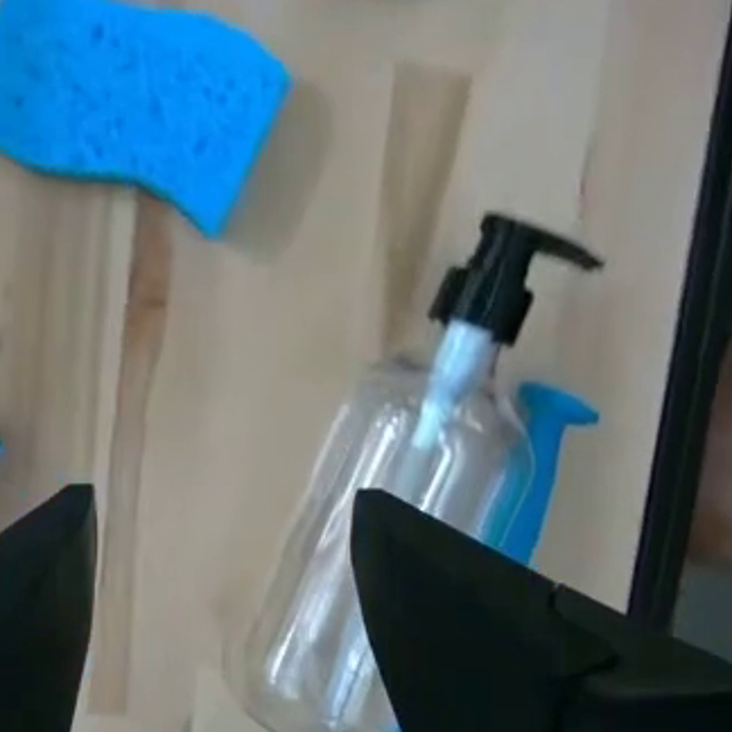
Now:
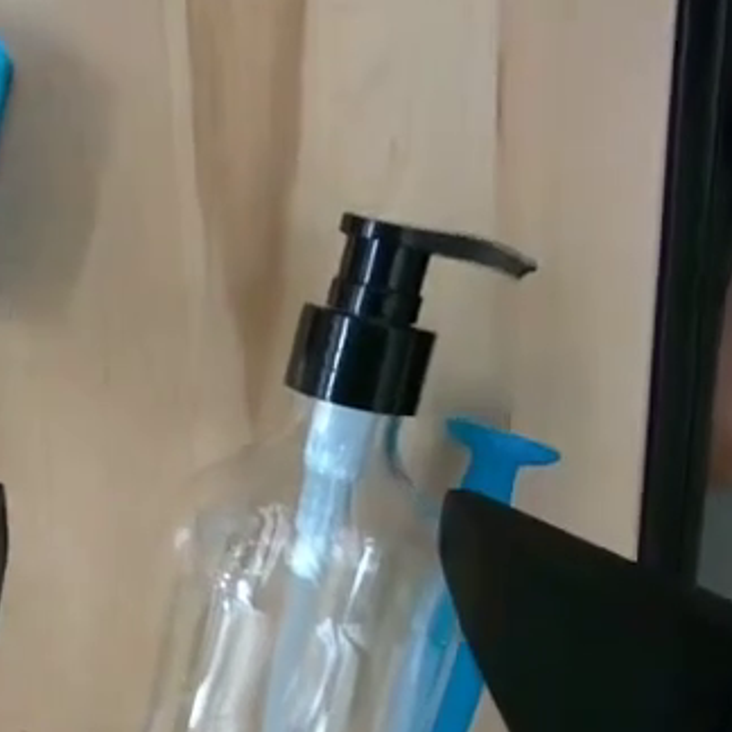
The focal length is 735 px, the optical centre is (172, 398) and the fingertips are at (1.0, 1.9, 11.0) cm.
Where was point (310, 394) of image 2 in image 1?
[444, 321]
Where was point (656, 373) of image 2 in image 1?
[670, 384]
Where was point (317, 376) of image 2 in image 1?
[452, 309]
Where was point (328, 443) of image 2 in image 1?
[450, 357]
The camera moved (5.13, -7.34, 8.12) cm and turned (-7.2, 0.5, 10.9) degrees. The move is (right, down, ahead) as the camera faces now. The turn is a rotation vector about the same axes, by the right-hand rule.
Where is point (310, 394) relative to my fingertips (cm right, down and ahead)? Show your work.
Same point in image 1: (444, 321)
Lens distortion: small
Corrected for the turn = (444, 321) rotated by (7.2, -0.5, -10.9) degrees = (415, 176)
Shift in y = 176 - 394 = -218 px
Pixels from centre = 176 - 398 = -222 px
Depth = (focal length * move down - pixels from centre * move ahead) / shift = (735 * (-7.34) - (-222) * 8.12) / (-218) = (-5394.9 - (-1802.64)) / (-218) = -3592.26 / (-218) = 16.5 cm
Right of the camera = (x - centre x) * depth / focal length = (310 - 172) * 16.5 / 735 = 3.1 cm
Down from the camera = (y - centre y) * depth / focal length = (394 - 398) * 16.5 / 735 = -0.1 cm
From the fingertips = (right, down, depth) - fingertips = (3.1, -0.1, 16.5) - (1.0, 1.9, 11.0) = (2.1, -2.0, 5.5) cm
Would closing now pinch that exact spot? no
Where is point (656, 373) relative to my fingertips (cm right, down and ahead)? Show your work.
Same point in image 1: (670, 384)
Lens distortion: small
Corrected for the turn = (670, 384) rotated by (7.2, -0.5, -10.9) degrees = (649, 197)
Shift in y = 197 - 373 = -176 px
Pixels from centre = 197 - 398 = -201 px
Depth = (focal length * move down - pixels from centre * move ahead) / shift = (735 * (-7.34) - (-201) * 8.12) / (-176) = (-5394.9 - (-1632.12)) / (-176) = -3762.78 / (-176) = 21.4 cm
Right of the camera ≈ 14.3 cm
Down from the camera ≈ -0.7 cm
From the fingertips = (right, down, depth) - fingertips = (14.3, -0.7, 21.4) - (1.0, 1.9, 11.0) = (13.3, -2.6, 10.4) cm
Would closing now pinch that exact spot? no
